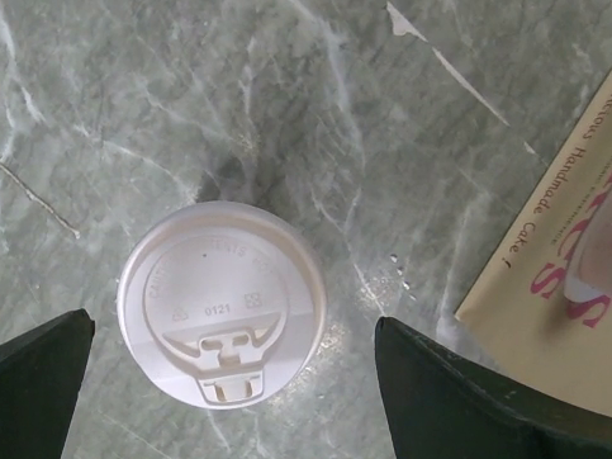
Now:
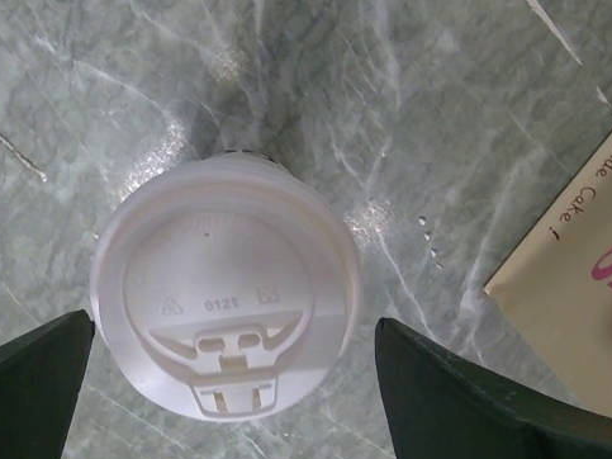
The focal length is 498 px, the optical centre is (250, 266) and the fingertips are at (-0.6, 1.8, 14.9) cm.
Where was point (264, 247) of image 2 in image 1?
[248, 263]
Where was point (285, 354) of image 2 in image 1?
[269, 349]
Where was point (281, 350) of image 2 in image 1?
[266, 347]
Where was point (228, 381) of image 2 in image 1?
[225, 374]
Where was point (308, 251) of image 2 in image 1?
[283, 264]
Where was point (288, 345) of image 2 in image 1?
[271, 342]
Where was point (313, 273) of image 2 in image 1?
[287, 282]
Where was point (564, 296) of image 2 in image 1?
[513, 311]
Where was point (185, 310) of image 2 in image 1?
[190, 316]
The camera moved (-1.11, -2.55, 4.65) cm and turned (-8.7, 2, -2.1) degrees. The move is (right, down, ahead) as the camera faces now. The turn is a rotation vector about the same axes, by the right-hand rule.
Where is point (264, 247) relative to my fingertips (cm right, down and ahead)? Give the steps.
Same point in image 1: (248, 263)
Lens distortion: small
With the camera's turn undone = (248, 263) rotated by (8.7, -2, 2.1) degrees = (232, 186)
Shift in y = 186 − 247 = -61 px
Pixels from centre = 186 − 266 = -80 px
Depth = (focal length × move down − pixels from centre × move ahead) / shift = (498 × (-2.55) − (-80) × 4.65) / (-61) = (-1269.9 − (-372)) / (-61) = -897.9 / (-61) = 14.7 cm
Right of the camera = (x − centre x) × depth / focal length = (264 − 250) × 14.7 / 498 = 0.4 cm
Down from the camera = (y − centre y) × depth / focal length = (247 − 266) × 14.7 / 498 = -0.6 cm
Offset = (right, down, depth) − fingertips = (0.4, -0.6, 14.7) − (-0.6, 1.8, 14.9) = (1.0, -2.4, -0.2) cm
Between the fingers? no
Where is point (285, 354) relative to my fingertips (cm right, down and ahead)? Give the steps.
Same point in image 1: (269, 349)
Lens distortion: small
With the camera's turn undone = (269, 349) rotated by (8.7, -2, 2.1) degrees = (250, 273)
Shift in y = 273 − 354 = -81 px
Pixels from centre = 273 − 266 = 7 px
Depth = (focal length × move down − pixels from centre × move ahead) / shift = (498 × (-2.55) − 7 × 4.65) / (-81) = (-1269.9 − 32.55) / (-81) = -1302.45 / (-81) = 16.1 cm
Right of the camera = (x − centre x) × depth / focal length = (285 − 250) × 16.1 / 498 = 1.1 cm
Down from the camera = (y − centre y) × depth / focal length = (354 − 266) × 16.1 / 498 = 2.8 cm
Offset = (right, down, depth) − fingertips = (1.1, 2.8, 16.1) − (-0.6, 1.8, 14.9) = (1.7, 1.0, 1.2) cm
Between the fingers? maybe
